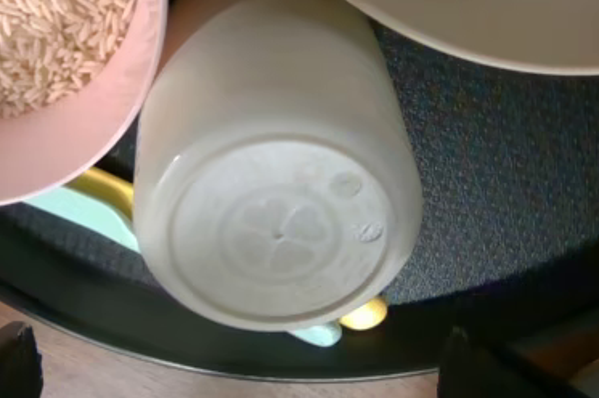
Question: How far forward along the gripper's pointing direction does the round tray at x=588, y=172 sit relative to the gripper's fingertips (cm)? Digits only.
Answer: 10.2

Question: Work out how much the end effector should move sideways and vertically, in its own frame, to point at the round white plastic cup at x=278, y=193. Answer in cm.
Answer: 0.7 right, then 2.5 up

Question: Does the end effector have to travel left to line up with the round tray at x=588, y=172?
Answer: Nope.

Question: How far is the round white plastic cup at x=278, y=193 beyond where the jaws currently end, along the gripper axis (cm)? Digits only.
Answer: 1.5

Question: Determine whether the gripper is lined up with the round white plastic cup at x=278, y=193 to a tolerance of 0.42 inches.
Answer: Nope.

